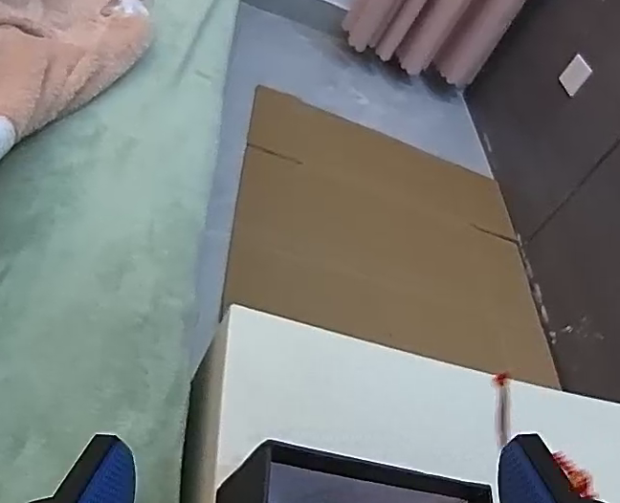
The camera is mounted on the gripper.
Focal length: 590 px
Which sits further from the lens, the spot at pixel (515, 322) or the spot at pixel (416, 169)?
the spot at pixel (416, 169)
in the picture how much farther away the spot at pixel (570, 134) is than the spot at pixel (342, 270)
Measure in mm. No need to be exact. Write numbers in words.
two hundred twenty-two millimetres
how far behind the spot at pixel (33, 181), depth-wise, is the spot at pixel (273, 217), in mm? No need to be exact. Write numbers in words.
seven hundred thirty-six millimetres
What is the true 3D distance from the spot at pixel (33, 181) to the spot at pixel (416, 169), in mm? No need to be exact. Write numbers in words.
one thousand one hundred thirty-three millimetres
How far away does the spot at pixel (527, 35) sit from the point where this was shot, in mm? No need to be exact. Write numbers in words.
one thousand five hundred six millimetres
